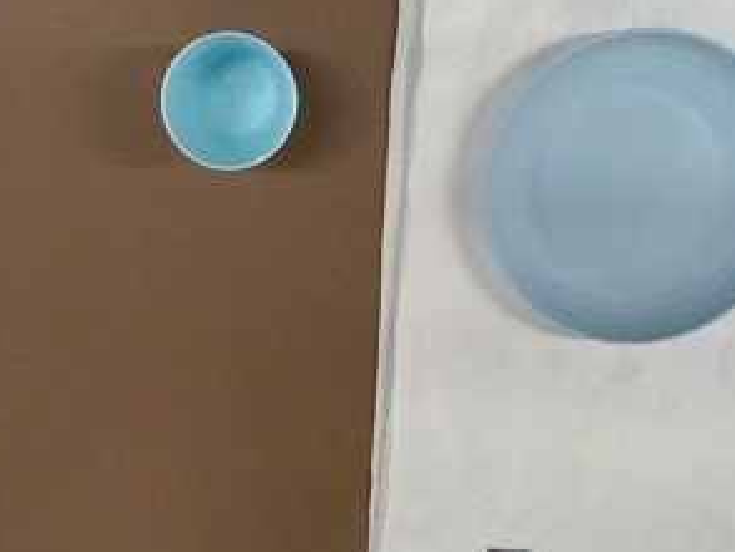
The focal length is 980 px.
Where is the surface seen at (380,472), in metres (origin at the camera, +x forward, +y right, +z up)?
(0.668, 0.007, -0.133)

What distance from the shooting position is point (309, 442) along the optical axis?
2.171ft

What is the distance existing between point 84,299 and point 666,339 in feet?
1.242

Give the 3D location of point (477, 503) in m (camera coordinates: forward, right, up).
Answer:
(0.676, 0.073, -0.153)

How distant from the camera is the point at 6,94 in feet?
1.963

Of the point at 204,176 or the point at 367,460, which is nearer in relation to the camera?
the point at 204,176

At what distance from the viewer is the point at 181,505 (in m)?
0.664

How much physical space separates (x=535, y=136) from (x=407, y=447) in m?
0.221

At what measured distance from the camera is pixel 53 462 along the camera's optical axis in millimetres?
651

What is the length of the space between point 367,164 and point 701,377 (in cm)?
26.3

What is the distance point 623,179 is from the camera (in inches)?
25.04

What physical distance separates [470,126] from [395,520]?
0.270 meters

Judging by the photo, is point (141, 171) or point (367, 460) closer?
point (141, 171)

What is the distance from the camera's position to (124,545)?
2.188 feet

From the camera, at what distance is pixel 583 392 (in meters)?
0.666

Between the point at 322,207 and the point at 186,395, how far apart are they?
0.512 ft

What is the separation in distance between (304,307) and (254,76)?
15.4 cm

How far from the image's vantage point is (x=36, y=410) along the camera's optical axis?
2.108 ft

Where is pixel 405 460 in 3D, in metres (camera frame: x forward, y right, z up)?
(0.666, 0.024, -0.124)

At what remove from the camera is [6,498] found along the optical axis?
2.143 ft

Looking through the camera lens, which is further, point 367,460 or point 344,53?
point 367,460
